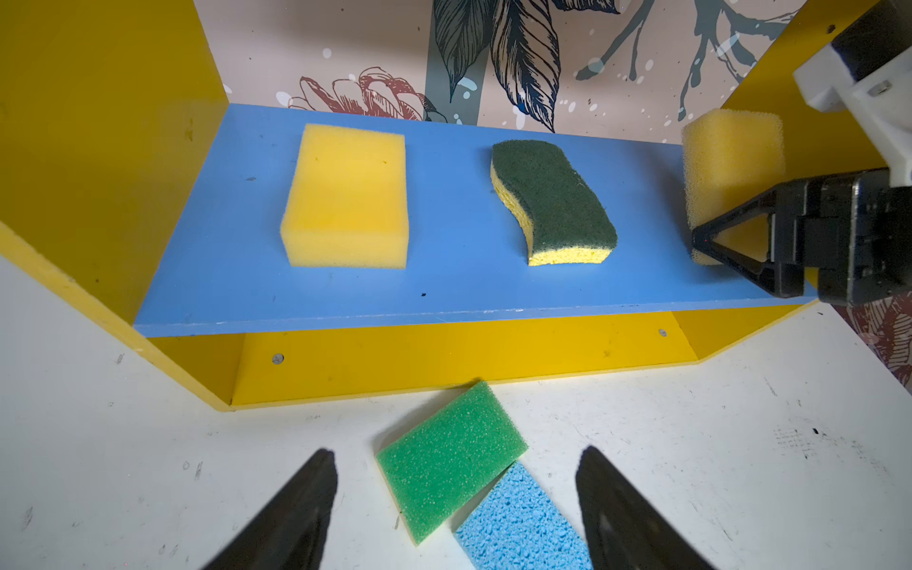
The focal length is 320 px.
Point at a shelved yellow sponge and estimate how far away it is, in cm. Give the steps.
Pixel: (346, 210)
Endpoints: (289, 194), (406, 197)
Size in the image = sqrt((406 - 289)^2 + (197 - 194)^2) = 117 px
True size ≈ 6.9 cm
Distance from the camera = focal length * true size / size in the image = 320 * 6.9 / 117 = 18.9 cm
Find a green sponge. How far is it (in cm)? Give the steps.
Pixel: (451, 456)
Endpoints: (395, 500), (510, 420)
Size in the image = sqrt((510 - 395)^2 + (500 - 420)^2) = 140 px
True size ≈ 11.2 cm
Distance from the camera = focal length * true size / size in the image = 320 * 11.2 / 140 = 25.6 cm
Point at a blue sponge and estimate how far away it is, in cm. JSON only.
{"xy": [514, 533], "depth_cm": 25.0}
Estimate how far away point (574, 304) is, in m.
0.221
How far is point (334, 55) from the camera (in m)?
0.408
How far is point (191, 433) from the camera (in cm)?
26.0
